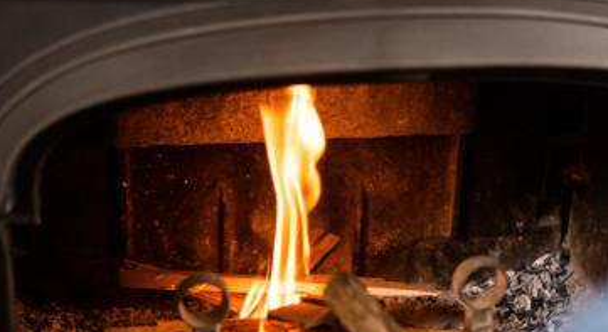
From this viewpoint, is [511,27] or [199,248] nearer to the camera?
[511,27]

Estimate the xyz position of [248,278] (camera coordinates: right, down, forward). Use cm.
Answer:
(-7, 15, 184)

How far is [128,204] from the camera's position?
1.81 m

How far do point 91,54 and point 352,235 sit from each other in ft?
2.27

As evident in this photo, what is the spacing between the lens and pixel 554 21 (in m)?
1.33

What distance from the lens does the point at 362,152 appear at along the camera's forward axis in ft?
6.07

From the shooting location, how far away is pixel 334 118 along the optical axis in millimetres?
1761

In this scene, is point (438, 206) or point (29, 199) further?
point (438, 206)

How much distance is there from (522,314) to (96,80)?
80cm

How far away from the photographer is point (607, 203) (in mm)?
1792

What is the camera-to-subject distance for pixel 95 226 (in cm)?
181

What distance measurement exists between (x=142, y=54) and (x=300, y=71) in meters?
0.14

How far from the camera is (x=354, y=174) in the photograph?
186cm

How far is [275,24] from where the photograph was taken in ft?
4.19

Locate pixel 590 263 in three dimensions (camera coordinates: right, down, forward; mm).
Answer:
(371, 127, 1851)

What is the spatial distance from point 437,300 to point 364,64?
0.67 meters

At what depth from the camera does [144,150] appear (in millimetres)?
1788

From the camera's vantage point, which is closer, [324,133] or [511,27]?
[511,27]

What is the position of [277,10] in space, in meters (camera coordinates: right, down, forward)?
(-0.02, -0.14, 1.27)

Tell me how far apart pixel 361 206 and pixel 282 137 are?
0.22 metres

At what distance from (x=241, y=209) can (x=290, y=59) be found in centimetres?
58
